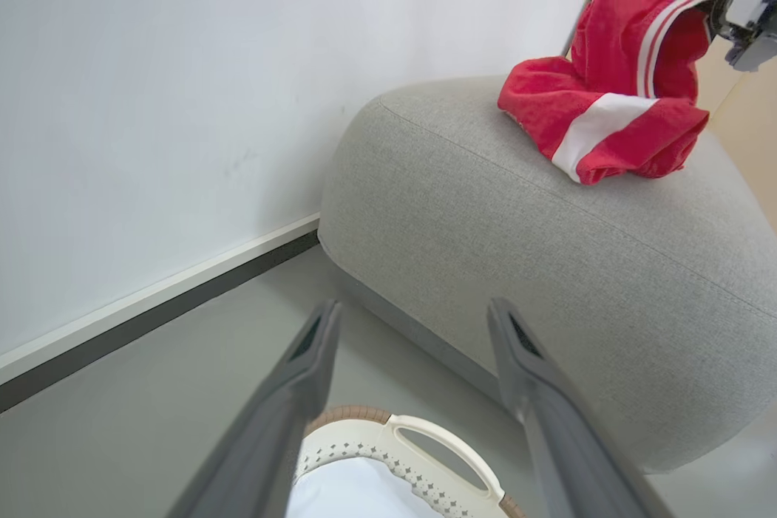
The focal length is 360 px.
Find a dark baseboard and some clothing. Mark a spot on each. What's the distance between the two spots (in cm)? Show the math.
Dark baseboard: at (117, 338), depth ≈ 43.5 cm
Clothing: at (603, 109), depth ≈ 32.8 cm
Gap in the image plane ≈ 58.6 cm
Depth gap = 43.5 - 32.8 = 10.7 cm
Total distance = sqrt(gap in the image plane^2 + depth gap^2) = sqrt(58.6^2 + 10.7^2) = 59.6 cm
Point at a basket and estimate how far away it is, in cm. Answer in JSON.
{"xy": [357, 431], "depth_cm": 32.9}
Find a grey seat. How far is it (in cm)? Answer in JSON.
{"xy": [639, 267], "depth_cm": 32.8}
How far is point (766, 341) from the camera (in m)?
0.31
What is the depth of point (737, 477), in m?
0.56
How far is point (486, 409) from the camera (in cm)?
52.7
